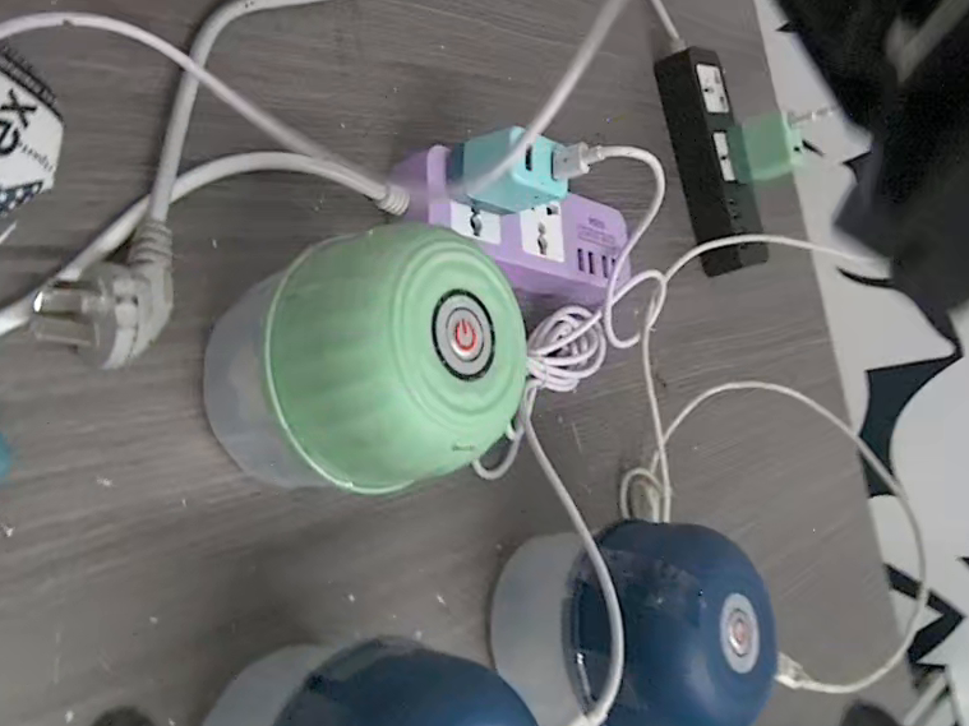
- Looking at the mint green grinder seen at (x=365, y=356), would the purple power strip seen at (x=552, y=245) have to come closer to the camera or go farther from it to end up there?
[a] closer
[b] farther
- a
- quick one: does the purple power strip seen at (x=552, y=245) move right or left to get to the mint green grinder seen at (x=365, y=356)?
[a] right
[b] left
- b
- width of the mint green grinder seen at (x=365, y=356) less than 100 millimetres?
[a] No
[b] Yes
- b
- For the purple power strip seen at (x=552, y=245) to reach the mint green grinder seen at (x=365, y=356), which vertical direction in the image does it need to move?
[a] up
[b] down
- b
